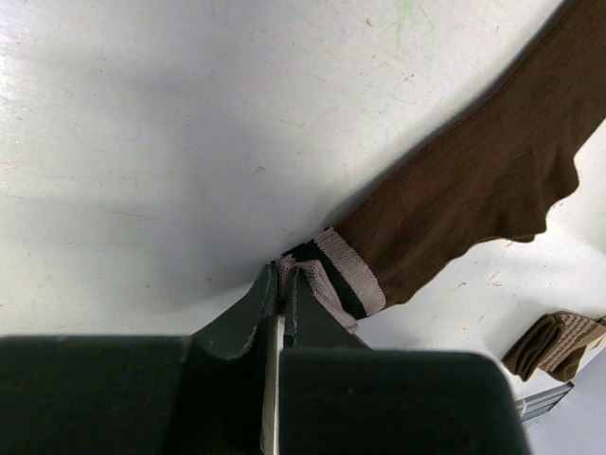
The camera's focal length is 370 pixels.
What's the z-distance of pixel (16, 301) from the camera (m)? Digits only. 0.113
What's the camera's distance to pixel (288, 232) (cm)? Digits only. 14.5
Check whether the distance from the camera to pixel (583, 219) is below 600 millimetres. Yes.
